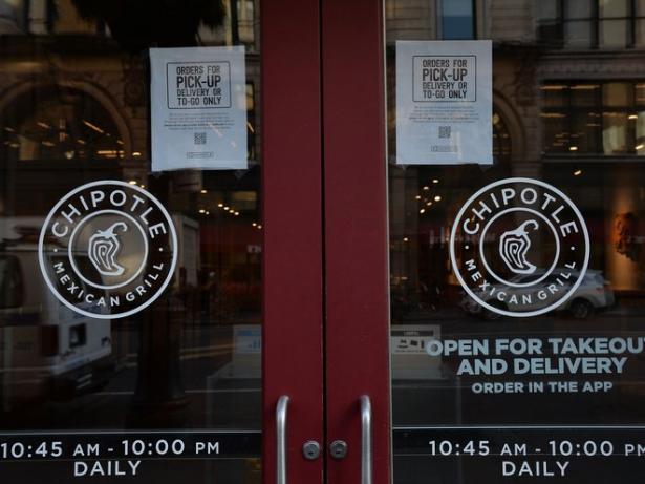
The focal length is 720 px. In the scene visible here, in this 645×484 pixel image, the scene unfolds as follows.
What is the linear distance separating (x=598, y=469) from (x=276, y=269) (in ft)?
4.73

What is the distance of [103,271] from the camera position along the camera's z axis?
109 inches

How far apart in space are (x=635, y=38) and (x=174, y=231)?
1.97 metres

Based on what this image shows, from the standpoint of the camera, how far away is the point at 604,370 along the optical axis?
273cm

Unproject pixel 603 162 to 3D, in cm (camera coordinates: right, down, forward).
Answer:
(110, -31, 279)

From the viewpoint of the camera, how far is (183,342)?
2.80 m

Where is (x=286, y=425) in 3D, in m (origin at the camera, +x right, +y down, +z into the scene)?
(-0.12, 0.64, 2.49)

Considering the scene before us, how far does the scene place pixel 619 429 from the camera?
272cm

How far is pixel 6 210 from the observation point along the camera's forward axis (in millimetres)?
2891

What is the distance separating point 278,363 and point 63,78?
148 centimetres

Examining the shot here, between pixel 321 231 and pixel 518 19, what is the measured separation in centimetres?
119

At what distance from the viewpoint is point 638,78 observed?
285cm

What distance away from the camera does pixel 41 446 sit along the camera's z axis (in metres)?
2.77

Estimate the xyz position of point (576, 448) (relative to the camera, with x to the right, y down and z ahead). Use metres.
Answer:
(0.96, 0.78, 2.71)

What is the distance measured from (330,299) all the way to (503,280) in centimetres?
69

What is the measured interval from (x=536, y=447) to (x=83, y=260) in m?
1.88

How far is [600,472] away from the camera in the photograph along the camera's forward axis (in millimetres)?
2715

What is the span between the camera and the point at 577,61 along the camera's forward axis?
2.84 metres
